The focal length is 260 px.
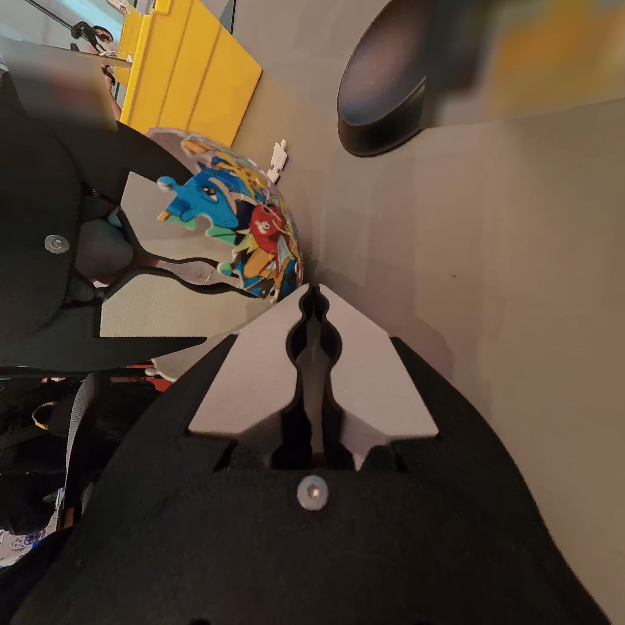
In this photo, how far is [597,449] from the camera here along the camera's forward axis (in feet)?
0.242

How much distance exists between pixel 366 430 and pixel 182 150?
0.122 meters

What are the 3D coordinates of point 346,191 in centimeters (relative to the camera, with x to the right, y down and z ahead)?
(2.1, -7.6, 16.4)

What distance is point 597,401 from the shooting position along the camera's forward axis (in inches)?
2.96

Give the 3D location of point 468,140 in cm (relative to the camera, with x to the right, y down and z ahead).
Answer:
(6.8, -7.4, 11.3)

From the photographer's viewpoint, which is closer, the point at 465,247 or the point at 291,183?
the point at 465,247

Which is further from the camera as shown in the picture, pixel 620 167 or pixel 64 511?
pixel 64 511

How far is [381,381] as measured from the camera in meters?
0.078

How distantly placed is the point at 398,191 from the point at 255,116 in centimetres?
23.6

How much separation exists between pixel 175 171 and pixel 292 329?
77 millimetres

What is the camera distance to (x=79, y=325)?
0.096m

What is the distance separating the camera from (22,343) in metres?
0.088

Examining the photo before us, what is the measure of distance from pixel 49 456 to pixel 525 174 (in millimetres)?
1709

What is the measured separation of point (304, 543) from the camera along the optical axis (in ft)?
0.142

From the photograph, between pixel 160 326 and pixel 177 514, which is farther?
pixel 160 326

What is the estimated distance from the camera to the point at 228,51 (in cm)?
26.3

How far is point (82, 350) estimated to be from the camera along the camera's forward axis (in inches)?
3.85

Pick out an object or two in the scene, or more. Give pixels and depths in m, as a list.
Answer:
- ball [264, 230]: 0.111 m
- yellow box [189, 67]: 0.257 m
